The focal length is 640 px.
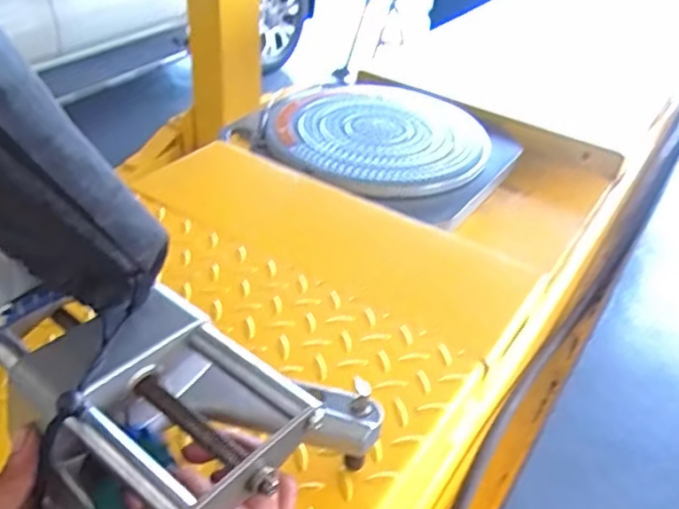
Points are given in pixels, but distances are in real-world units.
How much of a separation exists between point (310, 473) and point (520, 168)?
73.2 centimetres

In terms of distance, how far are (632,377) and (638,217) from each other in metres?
1.239

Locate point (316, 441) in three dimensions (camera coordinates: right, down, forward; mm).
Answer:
(-16, 129, 441)

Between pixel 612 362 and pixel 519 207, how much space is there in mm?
1529

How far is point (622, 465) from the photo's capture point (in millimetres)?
1878

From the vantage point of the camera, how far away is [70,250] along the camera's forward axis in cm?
36.0

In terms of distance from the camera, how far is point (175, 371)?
423 mm

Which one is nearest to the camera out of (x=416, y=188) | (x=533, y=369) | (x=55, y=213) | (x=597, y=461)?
(x=55, y=213)

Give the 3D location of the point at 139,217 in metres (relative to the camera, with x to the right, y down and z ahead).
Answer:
(-0.114, -0.021, 0.365)

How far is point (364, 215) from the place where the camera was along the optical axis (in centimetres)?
81.5

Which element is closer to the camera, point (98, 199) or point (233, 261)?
point (98, 199)

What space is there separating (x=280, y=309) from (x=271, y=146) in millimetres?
378

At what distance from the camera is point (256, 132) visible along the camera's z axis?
1.011m

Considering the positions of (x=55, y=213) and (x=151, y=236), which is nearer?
(x=55, y=213)

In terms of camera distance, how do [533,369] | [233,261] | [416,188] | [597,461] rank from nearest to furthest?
1. [233,261]
2. [533,369]
3. [416,188]
4. [597,461]

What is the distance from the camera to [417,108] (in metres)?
1.102

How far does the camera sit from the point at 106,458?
34.8cm

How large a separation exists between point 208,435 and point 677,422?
2.121 meters

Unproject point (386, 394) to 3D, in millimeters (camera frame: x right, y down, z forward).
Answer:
(41, 122, 559)

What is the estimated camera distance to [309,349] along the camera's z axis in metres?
0.598

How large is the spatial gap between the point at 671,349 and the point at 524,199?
176.1 cm

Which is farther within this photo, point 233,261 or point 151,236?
point 233,261

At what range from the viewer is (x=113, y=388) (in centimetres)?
38.4
